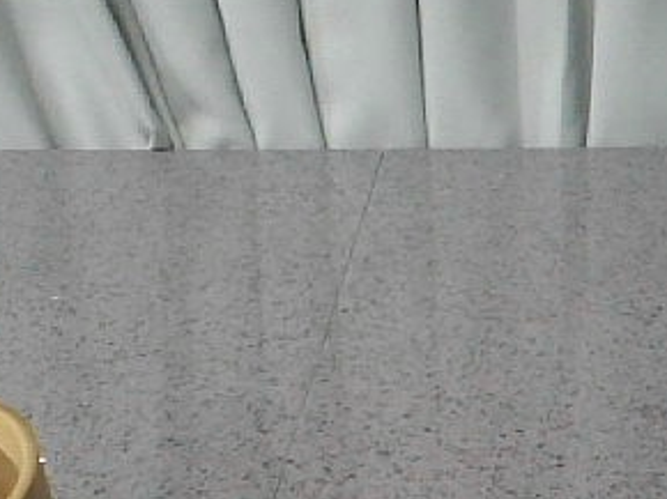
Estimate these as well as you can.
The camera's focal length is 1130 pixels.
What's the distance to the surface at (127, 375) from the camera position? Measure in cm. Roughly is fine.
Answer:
56 centimetres
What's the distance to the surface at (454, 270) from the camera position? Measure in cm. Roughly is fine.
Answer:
62 centimetres
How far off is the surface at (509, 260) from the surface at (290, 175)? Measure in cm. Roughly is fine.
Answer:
18 centimetres
